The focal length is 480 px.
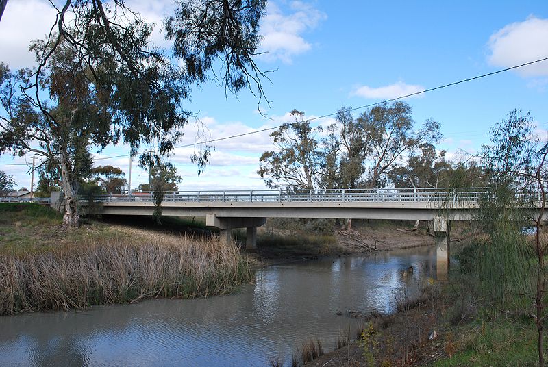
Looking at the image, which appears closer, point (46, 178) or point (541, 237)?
point (541, 237)

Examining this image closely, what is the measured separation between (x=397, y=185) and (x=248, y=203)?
99.1 feet

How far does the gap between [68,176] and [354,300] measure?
23.5m

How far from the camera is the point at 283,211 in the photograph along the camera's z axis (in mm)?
31703

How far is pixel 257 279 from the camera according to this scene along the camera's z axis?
79.0 ft

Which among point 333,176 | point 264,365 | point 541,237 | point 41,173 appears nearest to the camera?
point 541,237

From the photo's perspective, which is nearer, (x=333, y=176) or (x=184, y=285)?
(x=184, y=285)

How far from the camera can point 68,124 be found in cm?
1905

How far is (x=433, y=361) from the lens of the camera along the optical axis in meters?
7.63

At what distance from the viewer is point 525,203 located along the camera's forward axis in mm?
6242

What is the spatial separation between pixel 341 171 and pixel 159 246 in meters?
32.3

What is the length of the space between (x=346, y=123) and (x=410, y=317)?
40277 mm

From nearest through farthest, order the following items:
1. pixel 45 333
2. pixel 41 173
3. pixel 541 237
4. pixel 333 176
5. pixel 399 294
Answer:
1. pixel 541 237
2. pixel 45 333
3. pixel 399 294
4. pixel 41 173
5. pixel 333 176

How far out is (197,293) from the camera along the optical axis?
61.7 ft

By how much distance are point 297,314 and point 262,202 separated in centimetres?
1657

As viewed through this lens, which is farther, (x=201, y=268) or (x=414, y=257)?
(x=414, y=257)

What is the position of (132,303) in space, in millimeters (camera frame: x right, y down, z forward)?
(-5139, 4367, 17312)

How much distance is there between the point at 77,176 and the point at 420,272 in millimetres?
23754

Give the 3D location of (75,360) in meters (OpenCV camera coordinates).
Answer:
(-4.60, 4.10, 11.02)

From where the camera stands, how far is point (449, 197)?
7.76 m

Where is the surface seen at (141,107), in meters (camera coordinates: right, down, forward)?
(-2.94, -1.70, 10.58)

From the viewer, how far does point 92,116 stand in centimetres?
1098

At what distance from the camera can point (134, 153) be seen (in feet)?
37.1
